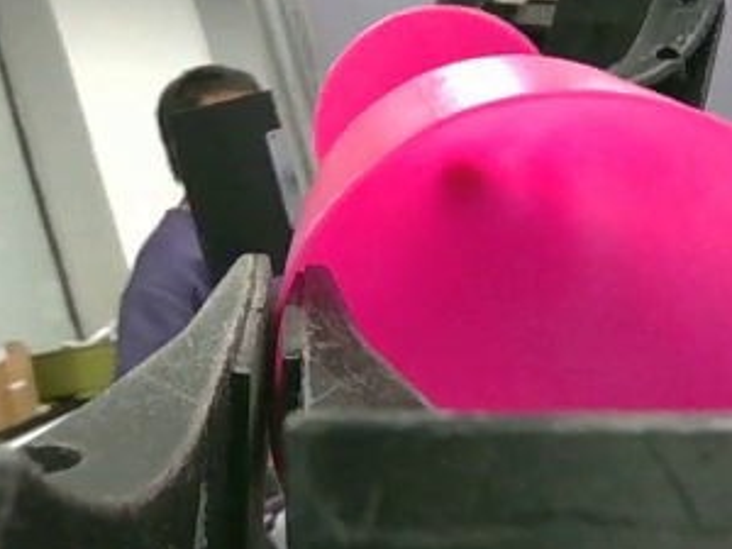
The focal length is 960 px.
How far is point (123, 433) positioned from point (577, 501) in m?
0.056

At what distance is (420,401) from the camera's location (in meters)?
0.092

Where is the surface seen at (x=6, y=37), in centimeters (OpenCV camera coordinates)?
(-141.2, -92.3, 362.1)

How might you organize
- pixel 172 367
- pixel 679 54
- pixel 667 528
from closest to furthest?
pixel 667 528 < pixel 172 367 < pixel 679 54

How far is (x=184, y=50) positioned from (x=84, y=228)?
934mm

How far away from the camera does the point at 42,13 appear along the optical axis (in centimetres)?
348.3

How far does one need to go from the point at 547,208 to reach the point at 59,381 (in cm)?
255.5

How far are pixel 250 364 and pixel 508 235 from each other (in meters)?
0.095

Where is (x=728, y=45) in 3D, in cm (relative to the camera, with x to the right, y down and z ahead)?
(25.6, -16.2, 67.5)

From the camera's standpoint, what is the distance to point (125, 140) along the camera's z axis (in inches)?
142.61

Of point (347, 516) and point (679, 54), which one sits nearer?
point (347, 516)

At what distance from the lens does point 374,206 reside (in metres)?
0.181

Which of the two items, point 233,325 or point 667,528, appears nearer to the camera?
point 667,528

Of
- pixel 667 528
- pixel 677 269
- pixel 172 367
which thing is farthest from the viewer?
pixel 677 269

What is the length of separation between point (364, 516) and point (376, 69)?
0.811ft

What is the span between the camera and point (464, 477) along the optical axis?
36 millimetres

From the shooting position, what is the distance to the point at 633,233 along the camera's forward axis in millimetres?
177

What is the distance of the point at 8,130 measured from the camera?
3.532 m

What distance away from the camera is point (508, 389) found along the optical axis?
19.0 cm

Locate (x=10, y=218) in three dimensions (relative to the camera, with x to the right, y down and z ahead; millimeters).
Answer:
(-1304, -204, 3466)

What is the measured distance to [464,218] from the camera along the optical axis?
7.39 inches

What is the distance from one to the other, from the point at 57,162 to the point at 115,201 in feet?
1.011
